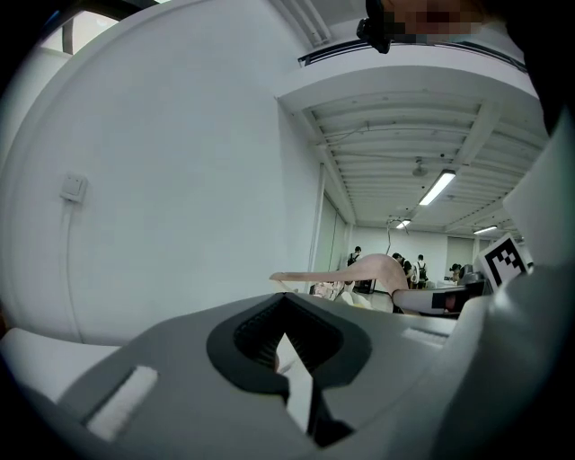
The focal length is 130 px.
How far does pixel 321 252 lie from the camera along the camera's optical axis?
8.952 ft

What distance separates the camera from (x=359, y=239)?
5205 millimetres

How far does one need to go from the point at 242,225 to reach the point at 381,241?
5705 millimetres

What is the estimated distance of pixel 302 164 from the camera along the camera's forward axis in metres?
1.367

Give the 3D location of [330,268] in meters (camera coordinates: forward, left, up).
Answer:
(3.568, -1.239, -1.113)

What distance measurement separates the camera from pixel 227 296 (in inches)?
27.87

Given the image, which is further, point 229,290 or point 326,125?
point 326,125

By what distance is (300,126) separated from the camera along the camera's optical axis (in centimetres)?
124.0

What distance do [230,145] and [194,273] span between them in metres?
0.693

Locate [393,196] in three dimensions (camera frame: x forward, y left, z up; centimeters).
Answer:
(269.3, -259.6, 76.3)

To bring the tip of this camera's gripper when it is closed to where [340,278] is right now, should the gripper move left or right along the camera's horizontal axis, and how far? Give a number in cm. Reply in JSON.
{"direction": "right", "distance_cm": 9.1}

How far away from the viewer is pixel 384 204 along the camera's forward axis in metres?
3.276

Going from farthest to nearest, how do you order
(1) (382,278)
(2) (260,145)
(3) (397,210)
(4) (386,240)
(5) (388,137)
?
(4) (386,240), (3) (397,210), (5) (388,137), (2) (260,145), (1) (382,278)

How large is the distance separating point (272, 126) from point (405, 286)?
1199 millimetres

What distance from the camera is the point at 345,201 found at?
315.4cm

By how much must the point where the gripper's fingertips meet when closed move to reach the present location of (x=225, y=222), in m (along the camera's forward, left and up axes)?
(0.571, 0.327, 0.084)

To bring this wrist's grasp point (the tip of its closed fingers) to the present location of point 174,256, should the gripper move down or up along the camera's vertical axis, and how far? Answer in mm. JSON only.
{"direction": "down", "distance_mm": 67}

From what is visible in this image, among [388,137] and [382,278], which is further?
[388,137]

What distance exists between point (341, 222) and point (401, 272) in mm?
4591

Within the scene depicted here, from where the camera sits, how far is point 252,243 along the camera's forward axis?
86.3 centimetres

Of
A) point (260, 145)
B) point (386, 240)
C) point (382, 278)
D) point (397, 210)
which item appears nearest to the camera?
point (382, 278)

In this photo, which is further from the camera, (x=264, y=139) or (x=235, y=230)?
(x=264, y=139)

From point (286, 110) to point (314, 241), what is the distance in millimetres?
1507

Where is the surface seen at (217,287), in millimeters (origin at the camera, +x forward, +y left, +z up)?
(655, 365, -319)

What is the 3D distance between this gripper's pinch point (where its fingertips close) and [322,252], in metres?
2.829

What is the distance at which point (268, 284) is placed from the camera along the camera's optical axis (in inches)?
40.35

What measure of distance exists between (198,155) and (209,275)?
0.584 m
